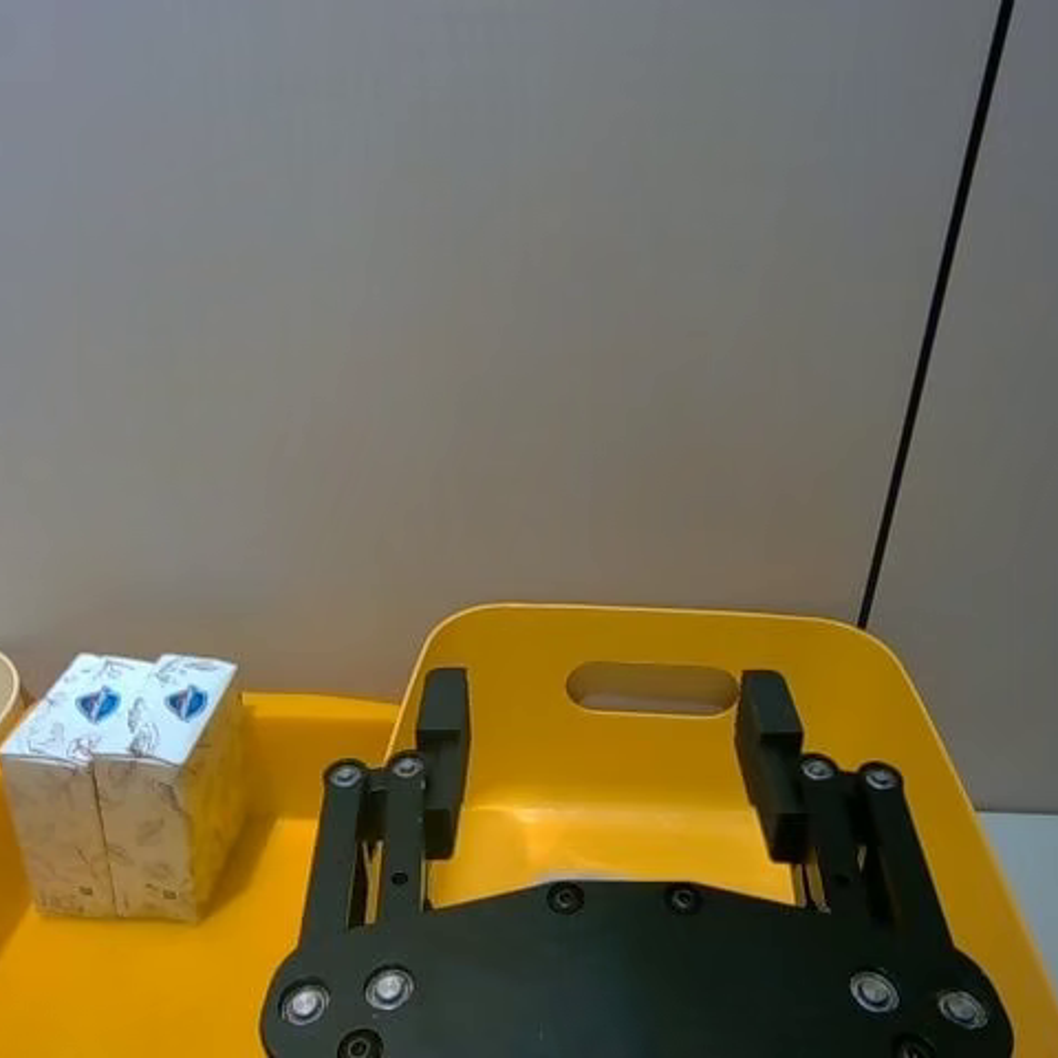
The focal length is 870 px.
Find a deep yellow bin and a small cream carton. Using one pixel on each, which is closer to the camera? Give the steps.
Deep yellow bin: pixel (576, 792), depth ≈ 43.6 cm
Small cream carton: pixel (168, 783), depth ≈ 32.9 cm
Comparison: 32.9 < 43.6
Closer to the camera: small cream carton
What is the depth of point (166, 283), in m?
0.326
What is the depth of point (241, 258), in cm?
32.0
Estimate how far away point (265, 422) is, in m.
0.354
